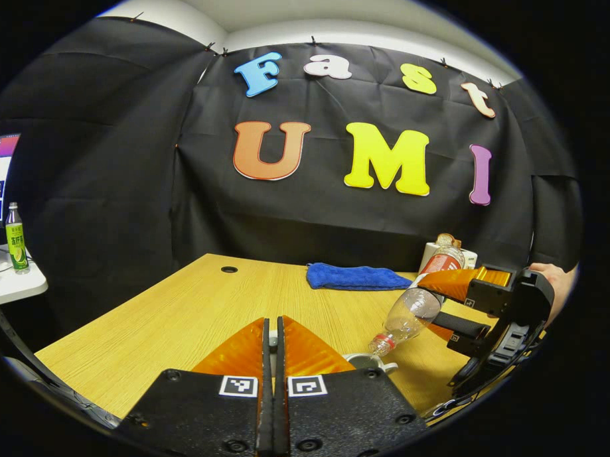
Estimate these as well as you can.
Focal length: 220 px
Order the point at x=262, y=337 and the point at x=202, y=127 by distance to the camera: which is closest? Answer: the point at x=262, y=337
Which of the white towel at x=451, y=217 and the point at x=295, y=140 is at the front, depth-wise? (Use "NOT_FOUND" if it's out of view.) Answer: NOT_FOUND
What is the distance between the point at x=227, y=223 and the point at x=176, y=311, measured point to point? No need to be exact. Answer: 52 centimetres
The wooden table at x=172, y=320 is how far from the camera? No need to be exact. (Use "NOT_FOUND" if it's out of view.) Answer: 28 centimetres
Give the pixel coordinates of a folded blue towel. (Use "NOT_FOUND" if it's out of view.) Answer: x=353, y=277
